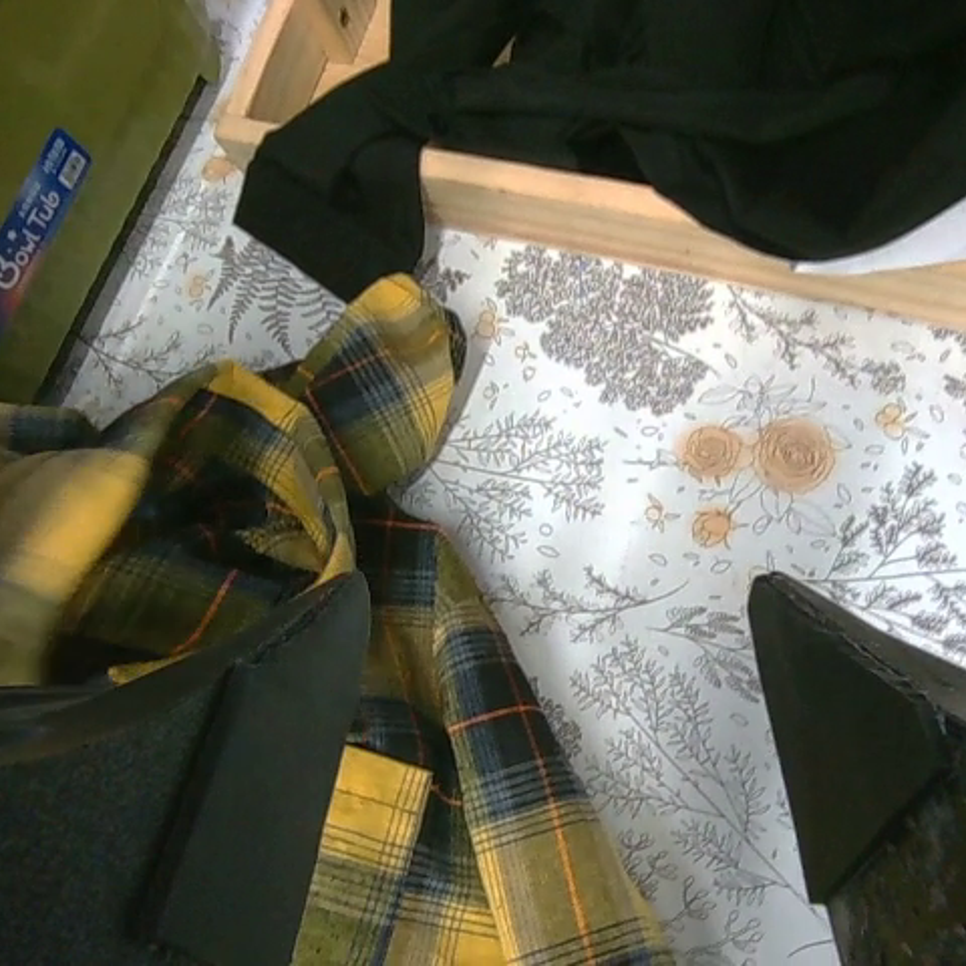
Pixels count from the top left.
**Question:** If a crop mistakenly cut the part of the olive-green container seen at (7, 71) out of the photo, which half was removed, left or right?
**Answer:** left

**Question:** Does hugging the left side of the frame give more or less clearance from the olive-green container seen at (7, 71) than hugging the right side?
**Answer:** less

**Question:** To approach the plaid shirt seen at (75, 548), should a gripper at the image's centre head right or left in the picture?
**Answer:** left

